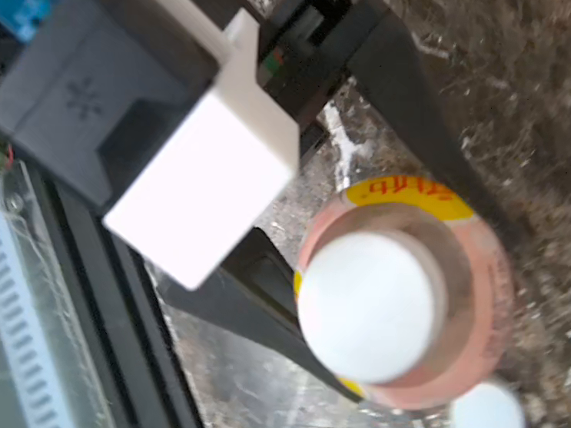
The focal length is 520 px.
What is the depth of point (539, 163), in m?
0.295
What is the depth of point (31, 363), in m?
0.386
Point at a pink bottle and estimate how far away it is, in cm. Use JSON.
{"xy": [402, 259], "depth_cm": 10.2}
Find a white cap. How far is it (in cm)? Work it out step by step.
Position in the image: (371, 297)
Edges: (298, 311), (446, 303)
Apparent span = sqrt((446 - 298)^2 + (311 - 303)^2) = 148 px
Real span: about 3.0 cm
Depth = focal length * real span / apparent span = 520 * 3.0 / 148 = 10.5 cm
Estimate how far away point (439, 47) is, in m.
0.319
